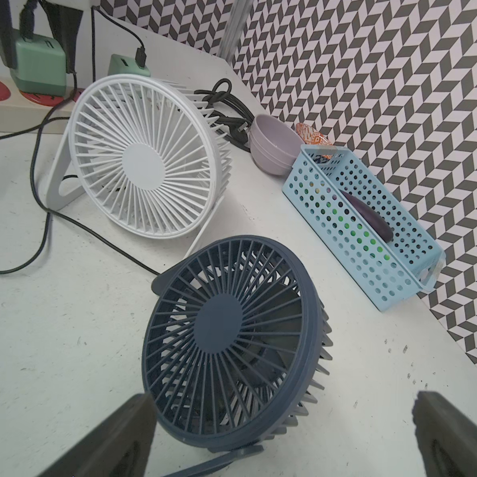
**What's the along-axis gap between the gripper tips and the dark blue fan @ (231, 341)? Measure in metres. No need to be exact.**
The dark blue fan @ (231, 341): 0.06 metres.

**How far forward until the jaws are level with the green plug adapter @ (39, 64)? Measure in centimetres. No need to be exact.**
It's 26 centimetres.

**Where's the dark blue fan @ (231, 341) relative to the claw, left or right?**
For the dark blue fan @ (231, 341), it's left.

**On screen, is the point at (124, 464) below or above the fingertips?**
The point at (124, 464) appears below the fingertips in the image.

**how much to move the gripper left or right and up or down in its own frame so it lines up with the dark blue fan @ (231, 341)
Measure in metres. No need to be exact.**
The gripper should go 0.03 metres left and 0.04 metres down.

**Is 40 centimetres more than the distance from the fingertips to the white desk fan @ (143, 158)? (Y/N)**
Y

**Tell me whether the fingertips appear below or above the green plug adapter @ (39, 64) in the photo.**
The fingertips appear below the green plug adapter @ (39, 64) in the photo.

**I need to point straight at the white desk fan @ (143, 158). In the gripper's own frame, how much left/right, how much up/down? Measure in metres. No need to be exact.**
It's 0.11 metres left and 0.05 metres up.

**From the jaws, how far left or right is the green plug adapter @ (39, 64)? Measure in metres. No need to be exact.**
My estimate is 0.24 metres left.

